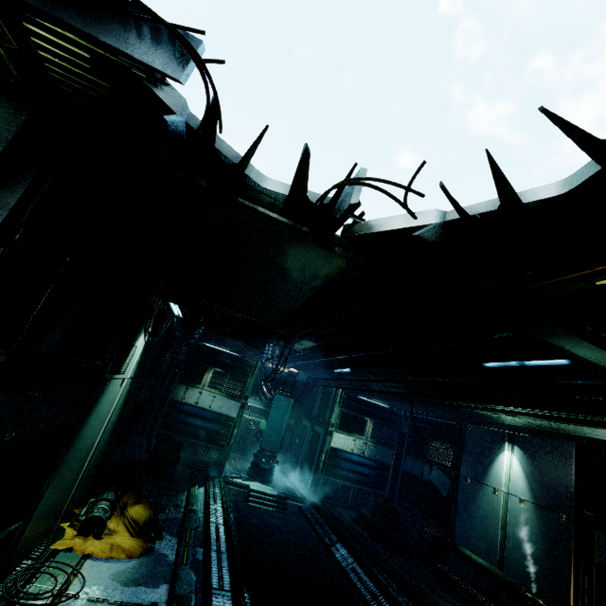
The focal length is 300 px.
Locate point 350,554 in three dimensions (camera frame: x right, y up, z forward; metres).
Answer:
(1.30, -6.85, 8.26)

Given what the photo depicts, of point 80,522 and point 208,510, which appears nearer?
point 80,522

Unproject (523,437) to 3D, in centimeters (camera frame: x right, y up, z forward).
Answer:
(630, -386, 867)

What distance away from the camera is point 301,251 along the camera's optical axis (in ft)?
8.46

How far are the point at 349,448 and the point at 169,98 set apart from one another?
13378 millimetres

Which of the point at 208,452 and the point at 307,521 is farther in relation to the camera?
the point at 208,452

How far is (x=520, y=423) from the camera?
24.7 feet

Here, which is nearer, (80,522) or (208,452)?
(80,522)

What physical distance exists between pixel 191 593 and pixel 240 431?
10380 mm

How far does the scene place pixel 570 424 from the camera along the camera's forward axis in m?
5.63

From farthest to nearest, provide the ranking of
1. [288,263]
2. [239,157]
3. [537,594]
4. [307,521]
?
1. [307,521]
2. [537,594]
3. [288,263]
4. [239,157]

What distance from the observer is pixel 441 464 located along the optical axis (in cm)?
1095

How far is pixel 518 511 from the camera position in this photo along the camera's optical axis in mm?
8086

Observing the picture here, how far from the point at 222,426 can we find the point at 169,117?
1167cm

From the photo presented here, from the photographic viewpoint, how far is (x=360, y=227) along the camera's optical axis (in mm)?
2283

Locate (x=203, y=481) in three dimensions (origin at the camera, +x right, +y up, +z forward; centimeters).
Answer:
(-337, -603, 1023)

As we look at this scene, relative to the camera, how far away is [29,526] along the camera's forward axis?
161 inches

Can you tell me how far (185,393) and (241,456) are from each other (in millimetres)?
5515

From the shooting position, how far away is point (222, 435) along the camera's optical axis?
38.0ft

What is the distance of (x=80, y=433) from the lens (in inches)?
183

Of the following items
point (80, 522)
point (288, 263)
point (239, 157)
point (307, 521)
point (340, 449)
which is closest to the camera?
point (239, 157)

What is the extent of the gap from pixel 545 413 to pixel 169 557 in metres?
7.34

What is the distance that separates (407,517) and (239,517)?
6629 mm
